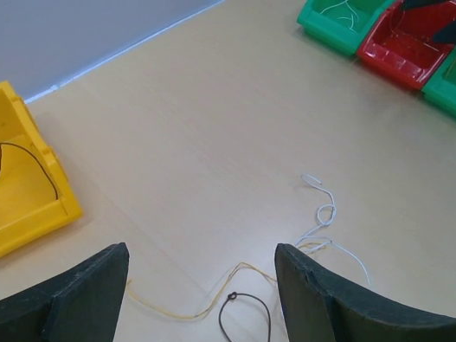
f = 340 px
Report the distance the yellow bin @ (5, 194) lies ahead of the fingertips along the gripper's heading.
18.8 cm ahead.
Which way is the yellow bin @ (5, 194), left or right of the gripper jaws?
My answer: left.
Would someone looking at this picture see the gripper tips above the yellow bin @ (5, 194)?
No.
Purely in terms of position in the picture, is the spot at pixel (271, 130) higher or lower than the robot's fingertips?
In the picture, the spot at pixel (271, 130) appears higher than the robot's fingertips.
